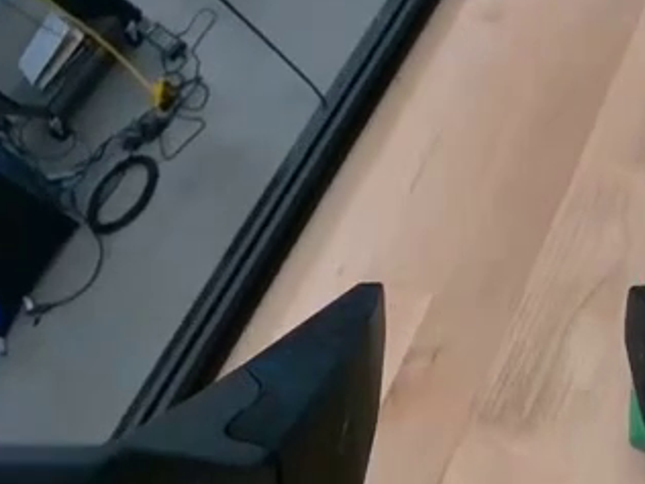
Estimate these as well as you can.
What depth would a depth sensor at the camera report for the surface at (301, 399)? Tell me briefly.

7.0 cm from the camera.

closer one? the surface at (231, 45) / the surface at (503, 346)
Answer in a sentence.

The closer one is the surface at (503, 346).

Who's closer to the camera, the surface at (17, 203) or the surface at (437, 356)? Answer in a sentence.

The surface at (437, 356) is closer.

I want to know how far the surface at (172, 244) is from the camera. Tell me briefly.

About 211.7 cm.

